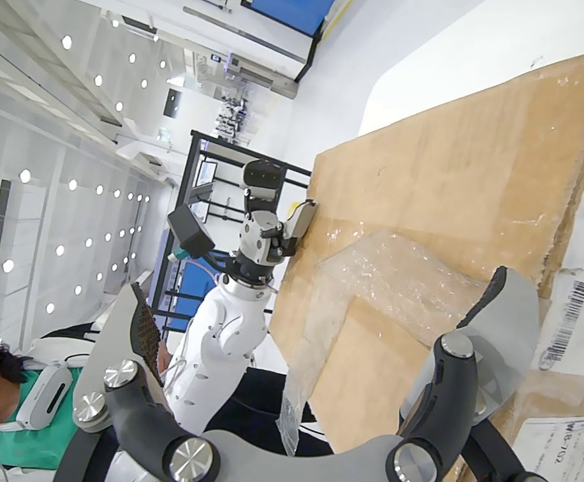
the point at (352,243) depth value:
23.8 cm
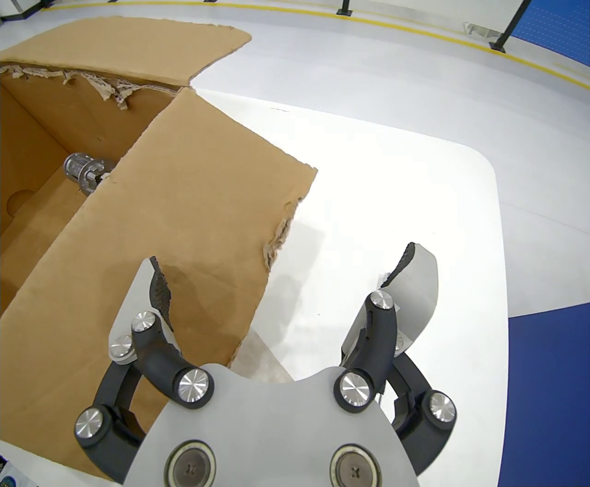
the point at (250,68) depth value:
157.5 cm
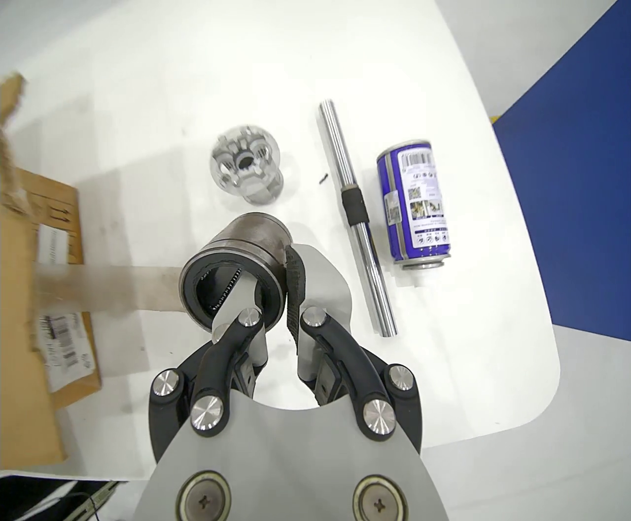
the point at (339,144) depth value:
21.1 cm
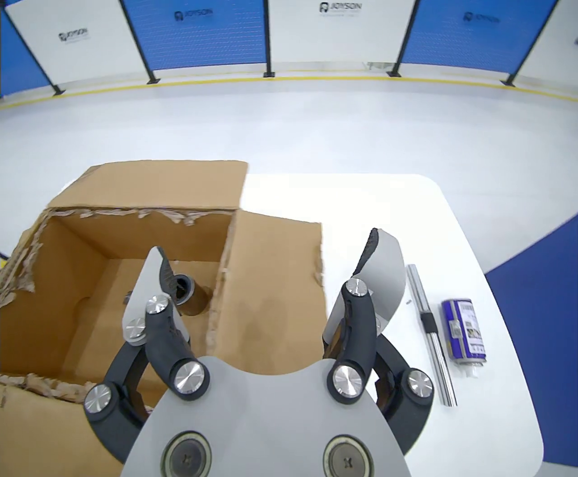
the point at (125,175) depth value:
35.0 cm
